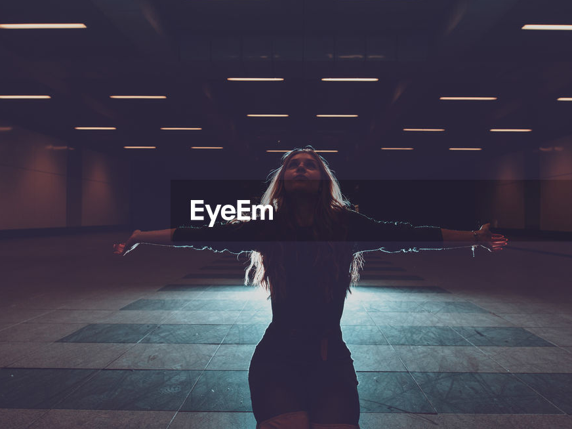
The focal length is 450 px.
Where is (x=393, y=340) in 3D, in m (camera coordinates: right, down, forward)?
(1.18, 1.37, 4.93)

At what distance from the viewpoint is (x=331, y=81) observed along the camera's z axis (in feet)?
44.9

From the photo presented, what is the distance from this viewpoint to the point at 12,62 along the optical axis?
12.0 meters

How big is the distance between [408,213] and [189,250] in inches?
1019

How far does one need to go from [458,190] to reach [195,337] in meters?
34.1

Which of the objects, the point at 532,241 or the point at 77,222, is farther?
the point at 77,222

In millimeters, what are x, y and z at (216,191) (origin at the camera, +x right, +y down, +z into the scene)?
(-5916, -2002, 39134)

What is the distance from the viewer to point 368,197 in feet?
135

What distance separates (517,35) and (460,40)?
4.86ft

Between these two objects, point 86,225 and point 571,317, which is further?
point 86,225

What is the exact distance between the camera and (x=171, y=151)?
90.7 feet

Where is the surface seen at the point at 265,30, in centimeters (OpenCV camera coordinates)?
(-50, -452, 1112)

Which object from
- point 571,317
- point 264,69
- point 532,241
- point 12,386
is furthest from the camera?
point 532,241

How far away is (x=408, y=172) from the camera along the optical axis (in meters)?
35.4

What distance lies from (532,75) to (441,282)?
25.1 ft

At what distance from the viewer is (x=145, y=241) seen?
2.85m

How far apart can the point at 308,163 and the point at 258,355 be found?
3.90 feet

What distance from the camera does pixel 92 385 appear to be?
12.0 feet

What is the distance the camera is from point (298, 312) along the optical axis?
2669mm

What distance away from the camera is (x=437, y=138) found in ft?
73.2

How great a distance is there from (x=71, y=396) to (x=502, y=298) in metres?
6.42

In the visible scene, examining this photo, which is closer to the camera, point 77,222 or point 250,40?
point 250,40

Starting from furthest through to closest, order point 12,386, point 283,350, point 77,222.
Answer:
point 77,222 → point 12,386 → point 283,350
